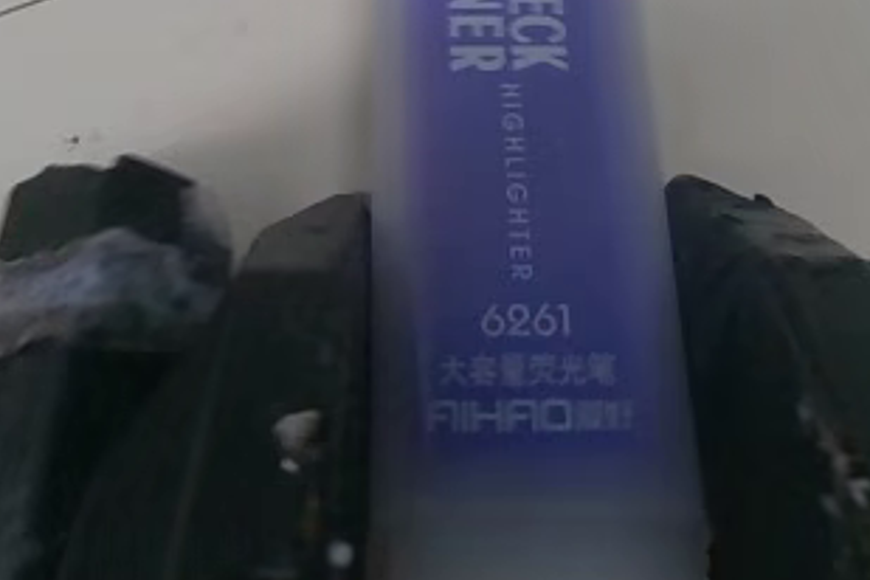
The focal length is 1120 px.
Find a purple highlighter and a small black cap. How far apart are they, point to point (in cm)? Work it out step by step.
Purple highlighter: pixel (502, 99), depth ≈ 9.2 cm
Small black cap: pixel (74, 297), depth ≈ 8.2 cm
Difference in the image plane ≈ 3.5 cm
Depth difference = 9.2 - 8.2 = 1.0 cm
Distance = sqrt(difference in the image plane^2 + depth difference^2) = sqrt(3.5^2 + 1.0^2) = 3.6 cm
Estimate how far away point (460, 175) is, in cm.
8.9
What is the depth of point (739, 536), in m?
0.075
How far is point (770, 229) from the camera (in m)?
0.083
